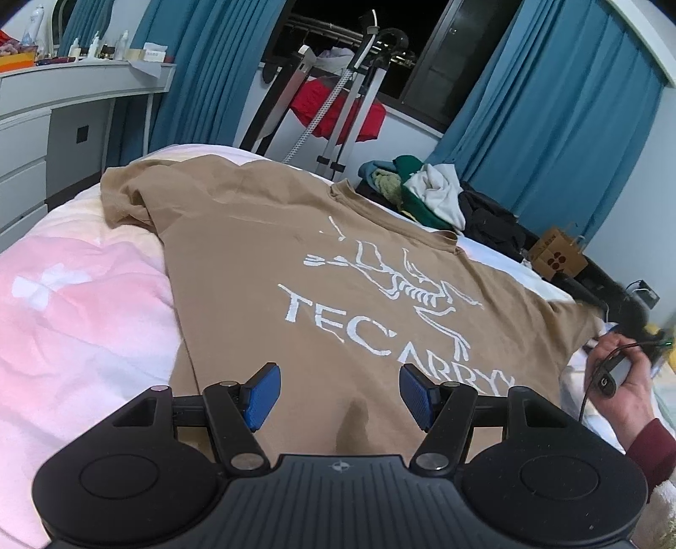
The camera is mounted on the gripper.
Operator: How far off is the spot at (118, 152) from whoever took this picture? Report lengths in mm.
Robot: 1431 millimeters or so.
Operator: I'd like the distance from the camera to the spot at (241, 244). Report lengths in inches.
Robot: It's roughly 11.3 inches from the lens.
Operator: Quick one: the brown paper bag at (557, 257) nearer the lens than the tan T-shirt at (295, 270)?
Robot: No.
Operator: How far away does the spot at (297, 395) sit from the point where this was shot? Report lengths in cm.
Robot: Looks like 19.3 centimeters.
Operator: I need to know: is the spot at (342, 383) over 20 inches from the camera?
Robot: No.
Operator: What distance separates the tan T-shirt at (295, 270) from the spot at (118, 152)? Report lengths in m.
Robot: I get 1.929 meters.
